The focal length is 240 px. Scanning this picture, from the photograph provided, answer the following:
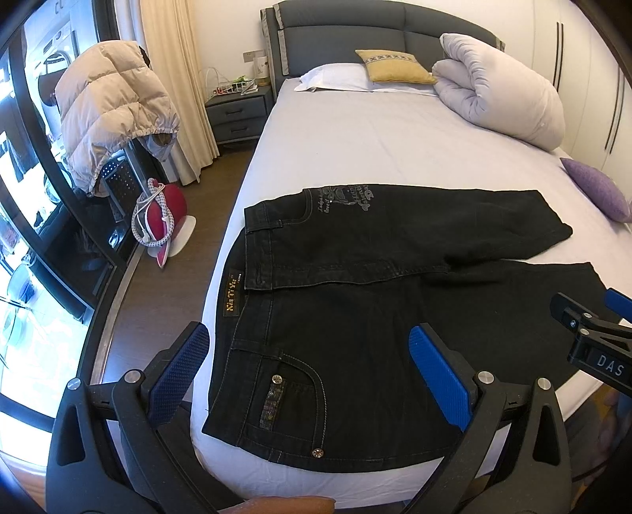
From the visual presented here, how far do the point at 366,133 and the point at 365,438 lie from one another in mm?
800

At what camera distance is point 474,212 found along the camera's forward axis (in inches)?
17.12

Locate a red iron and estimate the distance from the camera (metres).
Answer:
(162, 216), 1.231 metres

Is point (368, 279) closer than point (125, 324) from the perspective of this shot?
Yes

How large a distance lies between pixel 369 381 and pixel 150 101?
1241 millimetres

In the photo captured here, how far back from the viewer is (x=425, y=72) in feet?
3.586

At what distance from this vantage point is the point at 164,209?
1214 mm

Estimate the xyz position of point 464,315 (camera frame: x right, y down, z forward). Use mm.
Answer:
(232, 88, 307)

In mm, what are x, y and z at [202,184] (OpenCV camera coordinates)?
(-909, -604, 1855)

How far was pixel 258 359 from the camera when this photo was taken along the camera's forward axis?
0.306 metres

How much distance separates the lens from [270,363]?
301mm

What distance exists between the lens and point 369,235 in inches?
16.09

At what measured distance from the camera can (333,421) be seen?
243 millimetres

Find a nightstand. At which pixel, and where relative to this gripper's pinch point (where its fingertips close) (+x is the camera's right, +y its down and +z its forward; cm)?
[237,115], offset (-62.4, -125.0, 165.7)

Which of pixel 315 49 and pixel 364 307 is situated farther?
pixel 315 49

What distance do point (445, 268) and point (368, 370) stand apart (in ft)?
0.692

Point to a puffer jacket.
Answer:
(111, 111)

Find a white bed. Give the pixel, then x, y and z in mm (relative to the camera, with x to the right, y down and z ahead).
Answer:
[375, 138], at (206, -370, 689)

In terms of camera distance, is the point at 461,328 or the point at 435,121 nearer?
the point at 461,328

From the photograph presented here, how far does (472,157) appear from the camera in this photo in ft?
2.054

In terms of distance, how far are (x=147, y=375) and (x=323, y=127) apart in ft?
2.792
